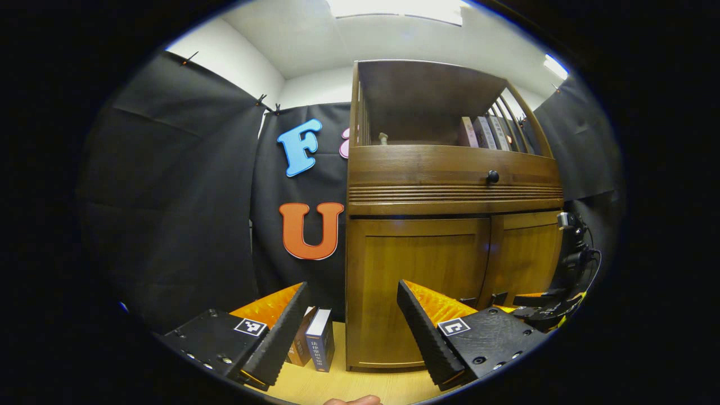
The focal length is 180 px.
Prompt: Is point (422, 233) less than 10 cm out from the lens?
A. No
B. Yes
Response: A

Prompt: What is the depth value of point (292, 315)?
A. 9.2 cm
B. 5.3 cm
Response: A

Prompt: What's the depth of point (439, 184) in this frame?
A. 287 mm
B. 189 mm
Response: A

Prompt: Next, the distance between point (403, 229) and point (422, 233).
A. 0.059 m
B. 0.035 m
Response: B

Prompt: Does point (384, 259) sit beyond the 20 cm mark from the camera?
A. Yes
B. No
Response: A

